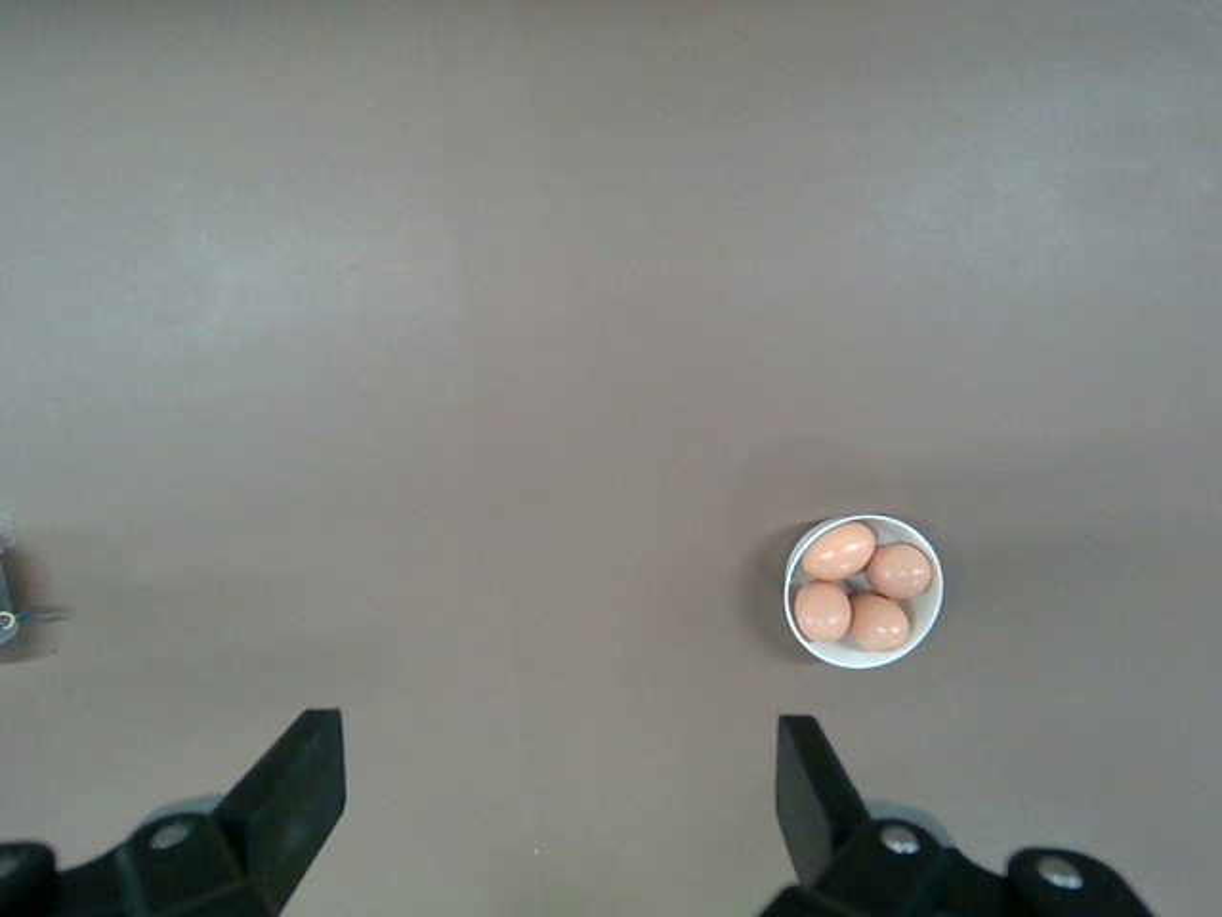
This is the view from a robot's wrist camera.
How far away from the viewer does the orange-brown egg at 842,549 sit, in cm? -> 54.8 cm
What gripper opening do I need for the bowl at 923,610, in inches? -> 4.5 in
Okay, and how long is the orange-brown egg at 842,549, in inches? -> 2.2 in
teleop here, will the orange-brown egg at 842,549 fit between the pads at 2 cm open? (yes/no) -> No
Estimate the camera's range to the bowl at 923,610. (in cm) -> 55.4 cm
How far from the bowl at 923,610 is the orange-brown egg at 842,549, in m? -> 0.079 m
